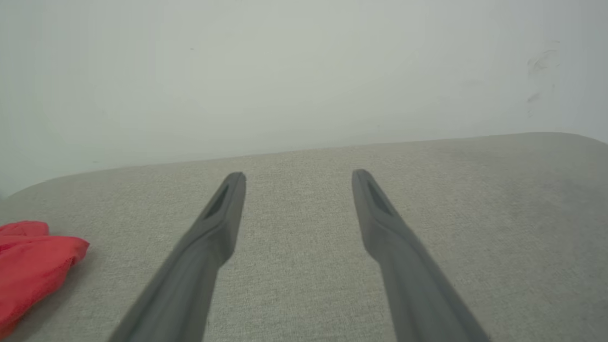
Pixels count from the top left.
**Question:** Depth estimate for pixel (289,162), please. (in centimeters) A rough figure will do. Spell it out.
**Answer:** Forty-three centimetres.

**Question:** I'd like to know how much farther pixel (264,181) is than pixel (475,246) from where the camera is. (in centimeters) A rough figure will do. Spell it out.
**Answer:** Twelve centimetres.

**Question:** 100 centimetres — is pixel (401,127) closer than that to the camera? Yes or no?
**Answer:** Yes.

**Question:** Quick check: how far is pixel (475,246) from pixel (358,271)? (in centimeters) A rough figure will do. Spell it out.
**Answer:** Twelve centimetres.

**Question:** what is distance of pixel (181,144) to the camera
(in centimeters) A rough figure will do. Spell it out.
**Answer:** Sixty-one centimetres.

**Question:** Please tell me the depth of pixel (358,271) as seen from the camera. (in centimeters) A rough figure will do. Spell it out.
**Answer:** Twenty-four centimetres.

**Question:** Can you estimate how far pixel (289,162) is from pixel (181,144)? (in centimeters) A rough figure will do. Spell it out.
**Answer:** Thirty-two centimetres.

